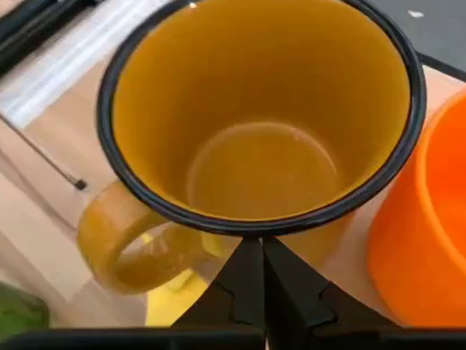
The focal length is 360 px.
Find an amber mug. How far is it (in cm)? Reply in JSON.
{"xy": [262, 98], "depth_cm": 17.7}
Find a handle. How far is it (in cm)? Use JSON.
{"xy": [118, 220], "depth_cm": 12.8}
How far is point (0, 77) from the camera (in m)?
0.492
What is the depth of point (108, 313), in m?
0.337
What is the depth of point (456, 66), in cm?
144.8
